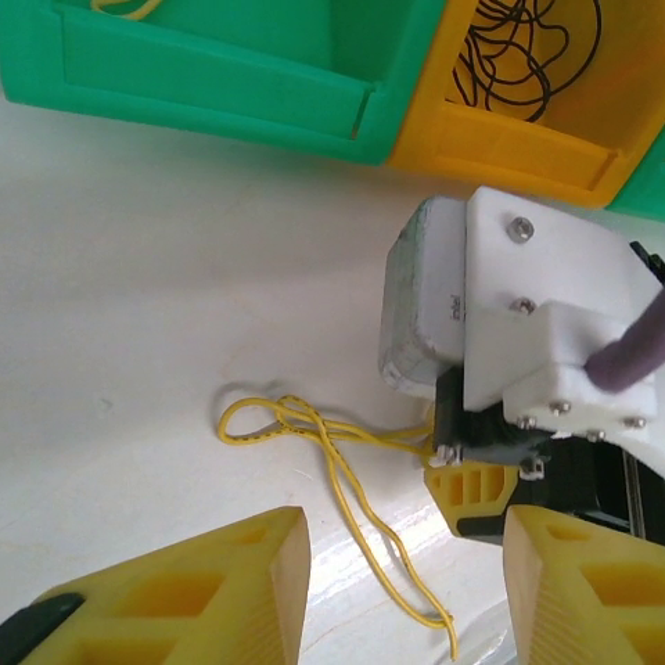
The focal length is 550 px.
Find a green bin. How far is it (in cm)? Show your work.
Position in the image: (302, 75)
Edges: (3, 81), (414, 81)
Size in pixels = 414 - 3 = 411 px
True size ≈ 12.1 cm
Distance = focal length * true size / size in pixels = 550 * 12.1 / 411 = 16.2 cm
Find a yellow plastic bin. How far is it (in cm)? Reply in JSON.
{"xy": [577, 155], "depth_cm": 23.7}
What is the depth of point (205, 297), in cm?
19.8
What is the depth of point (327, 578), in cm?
20.8
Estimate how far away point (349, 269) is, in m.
0.228
